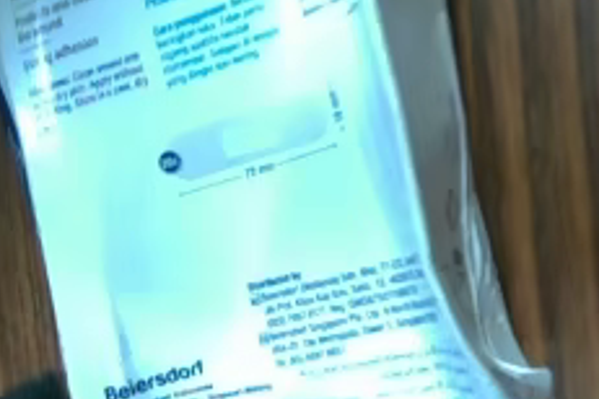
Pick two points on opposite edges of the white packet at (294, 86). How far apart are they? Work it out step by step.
True span ≈ 6.7 cm
Edges: (19, 141), (452, 55)
Span in pixels = sqrt((452 - 19)^2 + (141 - 55)^2) = 441 px
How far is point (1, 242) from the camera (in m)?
0.162
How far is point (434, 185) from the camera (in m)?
0.107
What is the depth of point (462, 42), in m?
0.122
